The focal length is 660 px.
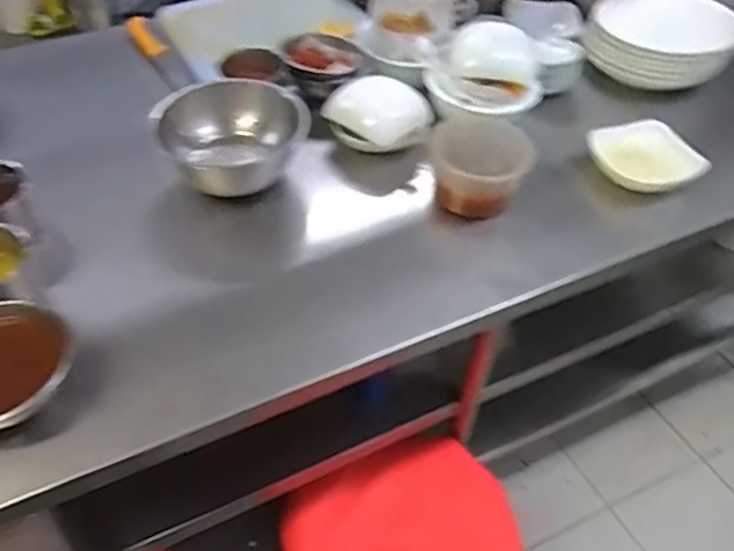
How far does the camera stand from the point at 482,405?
1.187 m

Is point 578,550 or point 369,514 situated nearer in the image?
point 369,514

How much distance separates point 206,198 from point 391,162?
318 mm

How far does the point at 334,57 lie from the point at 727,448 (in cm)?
133.0

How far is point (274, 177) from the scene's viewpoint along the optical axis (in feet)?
3.295

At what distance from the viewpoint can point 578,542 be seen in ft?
5.030

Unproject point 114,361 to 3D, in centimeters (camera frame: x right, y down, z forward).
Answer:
(-31.4, 10.7, 79.3)

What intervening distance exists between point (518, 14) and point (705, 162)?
589 mm

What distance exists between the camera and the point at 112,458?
0.710m

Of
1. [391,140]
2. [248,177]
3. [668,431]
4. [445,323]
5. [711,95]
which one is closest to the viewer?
[445,323]

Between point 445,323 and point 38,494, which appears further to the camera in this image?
point 445,323

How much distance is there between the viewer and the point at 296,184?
1.092 m

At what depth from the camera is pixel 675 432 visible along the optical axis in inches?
67.01

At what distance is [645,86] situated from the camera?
1.334 m

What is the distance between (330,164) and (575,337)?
0.591 m

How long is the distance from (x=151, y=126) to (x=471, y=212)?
503 mm

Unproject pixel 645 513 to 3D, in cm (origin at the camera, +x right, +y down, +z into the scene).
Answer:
(64.7, 55.7, 158.0)

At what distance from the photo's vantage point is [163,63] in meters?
1.358

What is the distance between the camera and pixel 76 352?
0.778m

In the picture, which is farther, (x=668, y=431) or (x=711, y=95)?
(x=668, y=431)

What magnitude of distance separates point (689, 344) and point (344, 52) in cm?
105.7

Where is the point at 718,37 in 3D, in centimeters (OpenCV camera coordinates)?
(63.5, -43.3, 124.8)

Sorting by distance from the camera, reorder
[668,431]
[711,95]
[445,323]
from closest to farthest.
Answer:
[445,323] < [711,95] < [668,431]
